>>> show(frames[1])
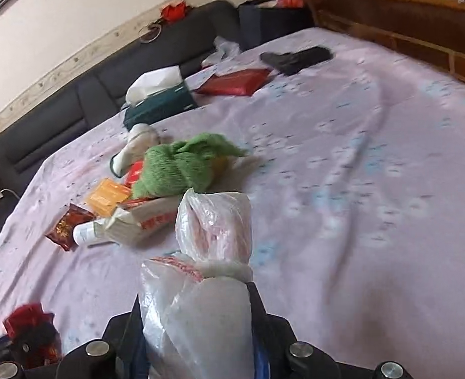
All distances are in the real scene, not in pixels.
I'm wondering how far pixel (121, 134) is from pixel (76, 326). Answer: Roughly 48.5 cm
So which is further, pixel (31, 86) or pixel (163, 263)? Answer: Pixel (31, 86)
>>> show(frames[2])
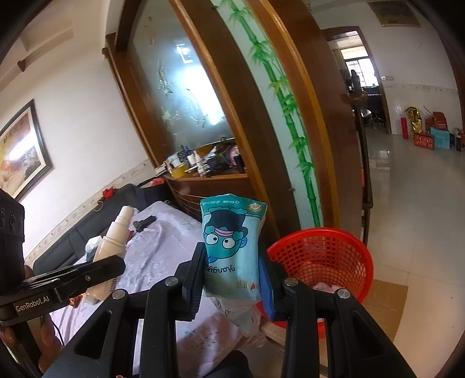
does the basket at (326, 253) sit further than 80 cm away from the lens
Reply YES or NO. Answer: NO
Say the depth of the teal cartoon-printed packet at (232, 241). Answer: Roughly 11.0 cm
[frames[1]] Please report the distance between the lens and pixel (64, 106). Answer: Roughly 155.8 cm
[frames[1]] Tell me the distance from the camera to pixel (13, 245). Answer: Roughly 49.0 cm
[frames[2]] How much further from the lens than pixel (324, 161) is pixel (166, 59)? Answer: Roughly 40.1 cm
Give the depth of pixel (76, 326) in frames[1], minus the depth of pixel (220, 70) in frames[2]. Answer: -15.1 cm
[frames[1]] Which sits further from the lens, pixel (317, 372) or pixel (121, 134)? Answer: Pixel (121, 134)
